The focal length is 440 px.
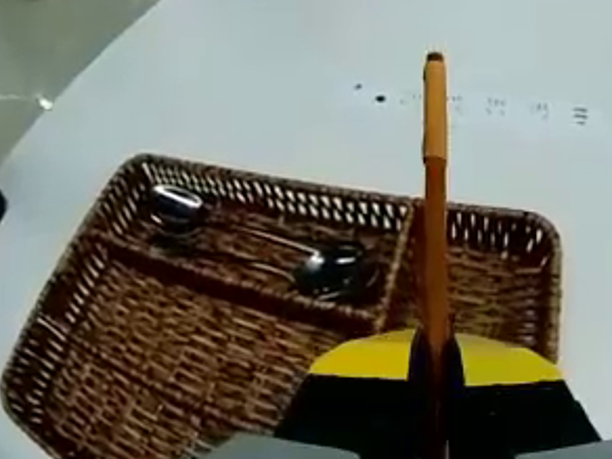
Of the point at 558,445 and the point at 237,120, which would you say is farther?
the point at 237,120

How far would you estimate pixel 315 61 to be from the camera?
498 millimetres

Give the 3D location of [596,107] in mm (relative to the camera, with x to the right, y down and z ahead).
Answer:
(288, -116, 363)

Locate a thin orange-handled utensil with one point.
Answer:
[434, 202]

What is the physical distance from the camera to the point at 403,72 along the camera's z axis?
1.501ft

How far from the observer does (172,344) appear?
1.025 feet

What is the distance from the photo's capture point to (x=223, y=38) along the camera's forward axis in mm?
578

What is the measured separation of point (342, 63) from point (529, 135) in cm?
23.3

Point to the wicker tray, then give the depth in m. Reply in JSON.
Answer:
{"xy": [91, 369], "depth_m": 0.314}

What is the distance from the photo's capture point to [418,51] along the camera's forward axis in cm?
46.9

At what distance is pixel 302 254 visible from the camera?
0.33m

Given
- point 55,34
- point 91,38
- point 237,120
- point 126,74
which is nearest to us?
point 237,120

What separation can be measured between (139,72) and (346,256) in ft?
1.46

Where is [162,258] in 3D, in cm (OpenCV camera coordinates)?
(-10.4, 2.4, 30.8)

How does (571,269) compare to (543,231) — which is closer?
(543,231)

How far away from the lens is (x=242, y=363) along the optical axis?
0.958ft

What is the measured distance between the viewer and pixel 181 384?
293 millimetres

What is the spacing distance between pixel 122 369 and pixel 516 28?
0.57 meters

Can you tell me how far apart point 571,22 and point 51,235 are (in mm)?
680
